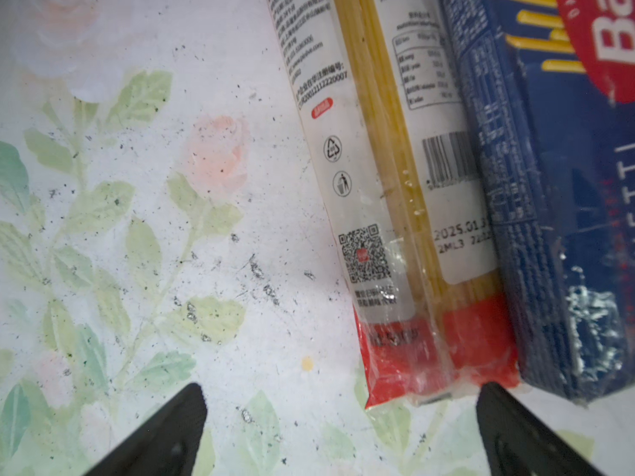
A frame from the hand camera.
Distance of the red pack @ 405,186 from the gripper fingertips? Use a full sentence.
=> The straight-line distance between the gripper tips and the red pack @ 405,186 is 7.9 cm.
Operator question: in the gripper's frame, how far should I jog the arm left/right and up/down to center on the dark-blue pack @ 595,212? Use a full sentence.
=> Move the gripper 8.9 cm to the right and 5.0 cm up.
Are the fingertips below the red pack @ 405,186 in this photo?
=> Yes.
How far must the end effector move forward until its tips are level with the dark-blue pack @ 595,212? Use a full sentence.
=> Only counting the approach direction, the dark-blue pack @ 595,212 is forward of the fingertip plane by 2.9 cm.
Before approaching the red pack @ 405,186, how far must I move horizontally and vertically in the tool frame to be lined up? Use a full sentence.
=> The gripper should go 2.8 cm to the right and 5.0 cm up.
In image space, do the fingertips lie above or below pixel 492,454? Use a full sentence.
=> In the shot, the fingertips are above pixel 492,454.
